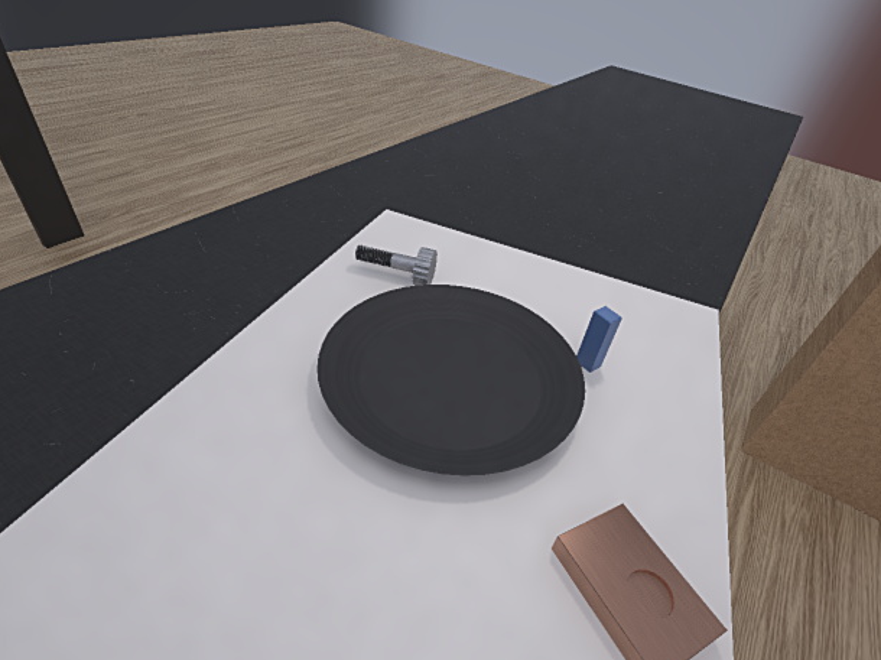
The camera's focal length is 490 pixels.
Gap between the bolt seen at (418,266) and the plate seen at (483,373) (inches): 0.3 inches
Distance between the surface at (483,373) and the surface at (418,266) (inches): 5.1 inches
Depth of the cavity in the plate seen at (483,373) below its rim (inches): 0.6 inches
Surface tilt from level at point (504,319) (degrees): 27 degrees
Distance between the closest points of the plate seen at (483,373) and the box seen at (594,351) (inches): 0.4 inches
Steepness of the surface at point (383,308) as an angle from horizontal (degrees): 28 degrees
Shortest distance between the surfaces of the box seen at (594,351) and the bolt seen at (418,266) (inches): 6.2 inches
